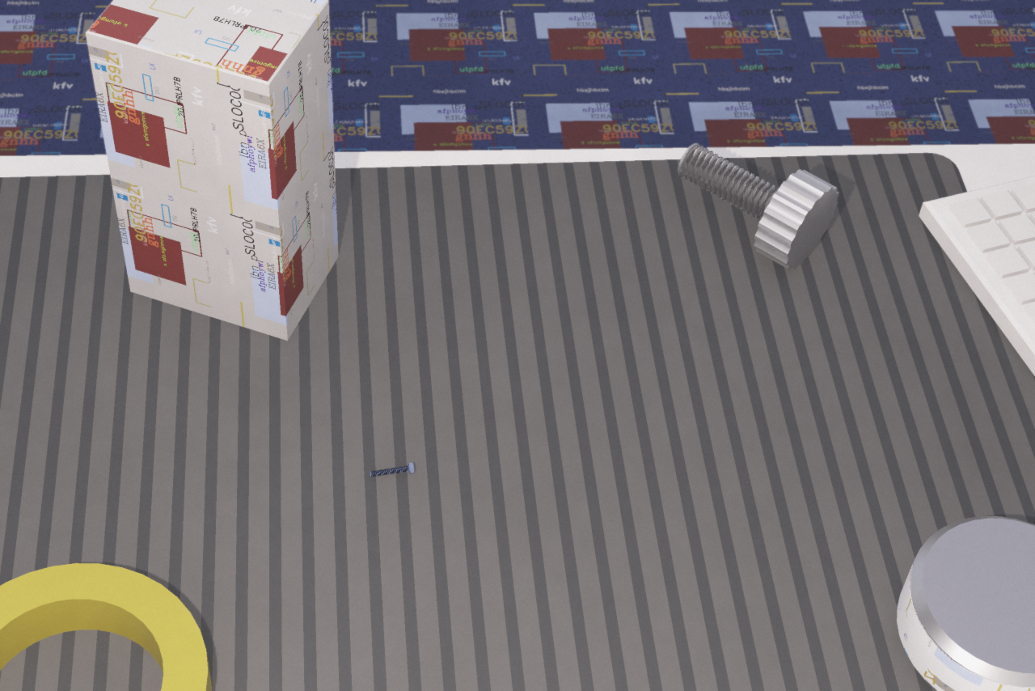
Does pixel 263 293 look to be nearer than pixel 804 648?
No

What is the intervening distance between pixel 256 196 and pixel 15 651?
0.729ft

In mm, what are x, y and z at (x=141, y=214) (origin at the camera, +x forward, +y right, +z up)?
(802, -177, 62)

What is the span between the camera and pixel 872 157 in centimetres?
94.5

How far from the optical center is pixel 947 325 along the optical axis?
2.835 feet

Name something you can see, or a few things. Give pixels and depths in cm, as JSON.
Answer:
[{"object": "bolt", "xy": [393, 470], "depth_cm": 78.2}]

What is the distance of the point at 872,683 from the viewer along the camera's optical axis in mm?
725

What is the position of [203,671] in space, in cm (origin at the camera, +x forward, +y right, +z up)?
(68.5, -12.6, -13.1)

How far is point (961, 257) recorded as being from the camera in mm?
881

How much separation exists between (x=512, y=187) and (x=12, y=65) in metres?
1.352

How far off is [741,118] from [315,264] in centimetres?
133.2

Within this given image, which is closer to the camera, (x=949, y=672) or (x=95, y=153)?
(x=949, y=672)

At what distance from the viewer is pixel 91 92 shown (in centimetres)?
206.3

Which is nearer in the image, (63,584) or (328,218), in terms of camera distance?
(63,584)

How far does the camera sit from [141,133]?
29.93 inches

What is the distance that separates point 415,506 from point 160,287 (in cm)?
17.6

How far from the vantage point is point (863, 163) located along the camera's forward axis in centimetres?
94.1

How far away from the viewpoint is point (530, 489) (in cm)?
78.3
